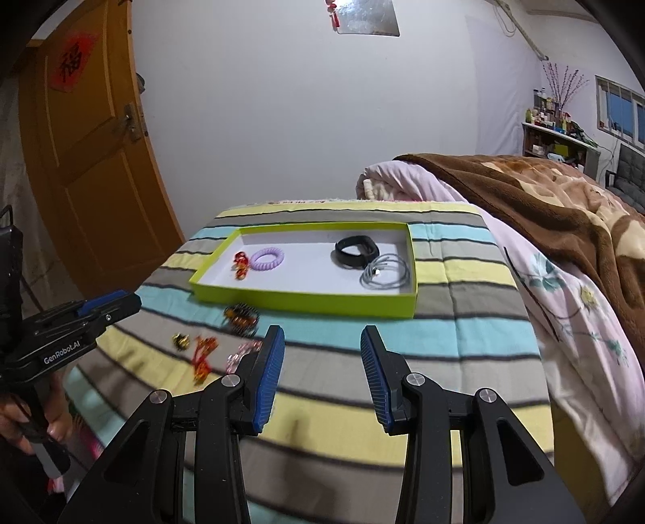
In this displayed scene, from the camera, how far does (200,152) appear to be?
1.148 meters

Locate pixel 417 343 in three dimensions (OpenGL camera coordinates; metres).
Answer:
(0.093, -0.069, -0.218)

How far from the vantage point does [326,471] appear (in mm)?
137

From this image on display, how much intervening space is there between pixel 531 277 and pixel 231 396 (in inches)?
18.04

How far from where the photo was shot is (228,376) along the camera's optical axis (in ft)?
0.255

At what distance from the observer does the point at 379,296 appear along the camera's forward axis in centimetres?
23.1

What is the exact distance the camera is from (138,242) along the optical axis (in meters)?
1.015

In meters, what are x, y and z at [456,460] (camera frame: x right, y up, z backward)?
(0.100, -0.139, -0.121)

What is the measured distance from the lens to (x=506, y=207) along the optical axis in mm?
489

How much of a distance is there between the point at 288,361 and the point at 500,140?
7.306 ft

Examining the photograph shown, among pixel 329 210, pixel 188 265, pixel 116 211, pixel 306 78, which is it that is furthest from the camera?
pixel 306 78

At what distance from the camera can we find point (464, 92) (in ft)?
3.824

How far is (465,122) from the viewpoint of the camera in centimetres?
130.0

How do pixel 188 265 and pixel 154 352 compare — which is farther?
pixel 188 265

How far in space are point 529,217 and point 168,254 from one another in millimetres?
1435

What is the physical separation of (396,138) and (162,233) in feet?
4.645

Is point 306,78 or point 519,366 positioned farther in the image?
point 306,78
